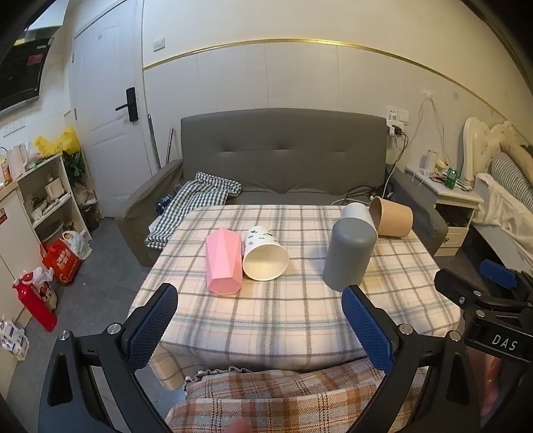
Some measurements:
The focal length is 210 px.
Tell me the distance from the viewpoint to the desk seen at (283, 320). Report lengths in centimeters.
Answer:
26.5 cm, roughly.
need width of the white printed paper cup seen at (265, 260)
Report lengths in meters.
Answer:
Looks like 0.071 m.
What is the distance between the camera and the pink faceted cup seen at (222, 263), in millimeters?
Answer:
293 mm, roughly.
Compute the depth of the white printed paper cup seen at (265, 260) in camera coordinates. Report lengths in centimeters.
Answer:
I'd estimate 32.8 cm.
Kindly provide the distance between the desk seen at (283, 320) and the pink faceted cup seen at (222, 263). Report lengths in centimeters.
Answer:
Close to 12.0 cm.
